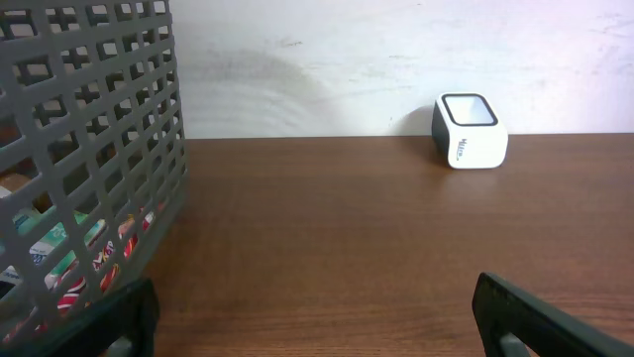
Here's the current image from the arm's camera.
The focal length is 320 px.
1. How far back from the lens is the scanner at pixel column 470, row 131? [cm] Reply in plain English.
The distance from the camera to the scanner at pixel column 470, row 131 is 48.9 cm.
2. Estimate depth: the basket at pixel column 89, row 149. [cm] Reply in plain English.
The basket at pixel column 89, row 149 lies at roughly 22.1 cm from the camera.
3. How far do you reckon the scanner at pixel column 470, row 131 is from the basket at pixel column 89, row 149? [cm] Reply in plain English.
The real-world distance between the scanner at pixel column 470, row 131 and the basket at pixel column 89, row 149 is approximately 47.6 cm.
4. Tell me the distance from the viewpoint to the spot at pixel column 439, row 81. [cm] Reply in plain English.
The camera sees the spot at pixel column 439, row 81 at a depth of 58.6 cm.
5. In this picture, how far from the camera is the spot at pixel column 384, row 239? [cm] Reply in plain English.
Seen from the camera, the spot at pixel column 384, row 239 lies at a depth of 36.9 cm.
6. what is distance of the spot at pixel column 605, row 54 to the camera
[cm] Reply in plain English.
Looking through the camera, the spot at pixel column 605, row 54 is about 56.1 cm away.
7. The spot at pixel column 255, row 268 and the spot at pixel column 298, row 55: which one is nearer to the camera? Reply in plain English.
Of the spot at pixel column 255, row 268 and the spot at pixel column 298, row 55, the lower depth value goes to the spot at pixel column 255, row 268.
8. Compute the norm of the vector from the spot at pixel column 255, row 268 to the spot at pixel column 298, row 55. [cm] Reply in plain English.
Measured point to point, the spot at pixel column 255, row 268 and the spot at pixel column 298, row 55 are 39.0 cm apart.
